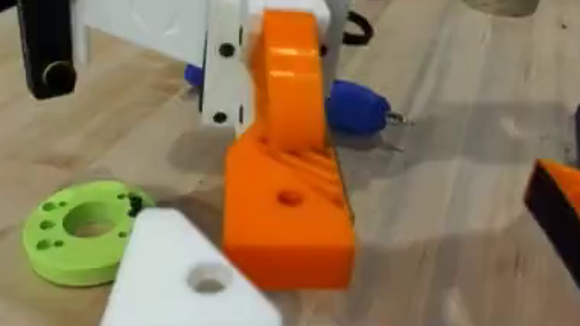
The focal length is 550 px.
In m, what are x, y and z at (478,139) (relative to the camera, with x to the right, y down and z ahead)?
(0.176, -0.022, 0.521)

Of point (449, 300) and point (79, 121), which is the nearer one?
point (449, 300)

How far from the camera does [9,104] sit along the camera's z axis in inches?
20.74

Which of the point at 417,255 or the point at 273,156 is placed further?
the point at 417,255

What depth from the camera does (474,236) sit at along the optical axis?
0.415m

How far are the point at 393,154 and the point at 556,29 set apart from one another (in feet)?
1.349

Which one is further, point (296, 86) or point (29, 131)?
point (29, 131)

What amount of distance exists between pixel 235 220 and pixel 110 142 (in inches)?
13.95

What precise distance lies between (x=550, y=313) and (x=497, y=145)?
19.1cm

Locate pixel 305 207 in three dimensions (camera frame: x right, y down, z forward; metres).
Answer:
(0.005, 0.014, 0.170)

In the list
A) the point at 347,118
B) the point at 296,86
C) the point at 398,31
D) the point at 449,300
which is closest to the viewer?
the point at 296,86

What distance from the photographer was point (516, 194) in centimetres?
45.8

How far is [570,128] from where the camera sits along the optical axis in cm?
54.4

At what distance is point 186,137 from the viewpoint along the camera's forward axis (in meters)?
0.497

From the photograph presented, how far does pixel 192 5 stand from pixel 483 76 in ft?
1.445

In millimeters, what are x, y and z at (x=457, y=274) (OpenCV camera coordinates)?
(114, 75, 384)

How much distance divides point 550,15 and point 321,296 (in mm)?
633

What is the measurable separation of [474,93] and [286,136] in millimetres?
453

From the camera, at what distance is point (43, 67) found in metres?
0.323

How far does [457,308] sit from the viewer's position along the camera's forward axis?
0.361 metres

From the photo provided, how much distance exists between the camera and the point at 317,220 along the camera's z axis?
16.6 cm

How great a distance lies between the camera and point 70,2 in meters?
0.310

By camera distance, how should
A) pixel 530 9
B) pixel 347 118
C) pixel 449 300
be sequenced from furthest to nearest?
pixel 530 9 > pixel 347 118 > pixel 449 300
